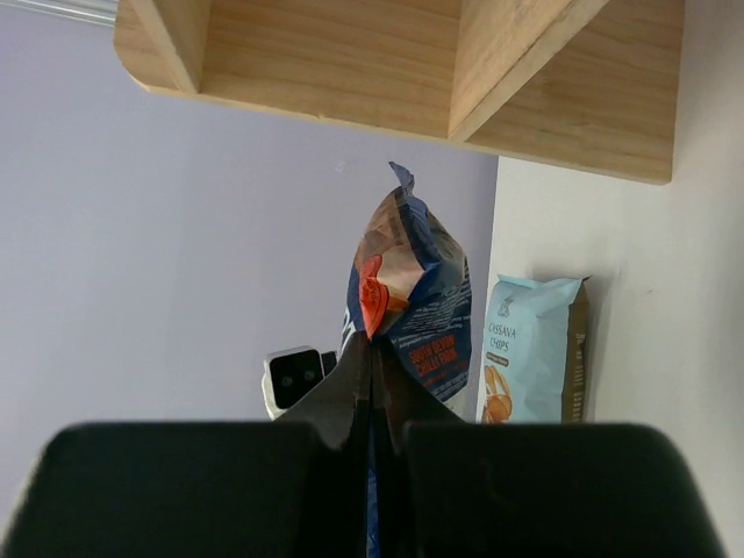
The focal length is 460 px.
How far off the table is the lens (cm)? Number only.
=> 31.6
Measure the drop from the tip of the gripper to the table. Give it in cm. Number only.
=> 29.1
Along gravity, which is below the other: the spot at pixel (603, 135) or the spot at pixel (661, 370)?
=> spot at pixel (661, 370)
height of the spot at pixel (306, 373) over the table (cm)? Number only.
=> 30.3
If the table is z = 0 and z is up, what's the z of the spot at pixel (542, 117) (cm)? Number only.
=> 13.2
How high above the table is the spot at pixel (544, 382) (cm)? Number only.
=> 5.5
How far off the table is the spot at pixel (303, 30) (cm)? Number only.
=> 34.1
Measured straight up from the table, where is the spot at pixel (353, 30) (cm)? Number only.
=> 30.2
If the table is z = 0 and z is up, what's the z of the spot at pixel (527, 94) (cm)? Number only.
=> 14.8
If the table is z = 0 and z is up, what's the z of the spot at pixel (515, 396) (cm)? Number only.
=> 7.4
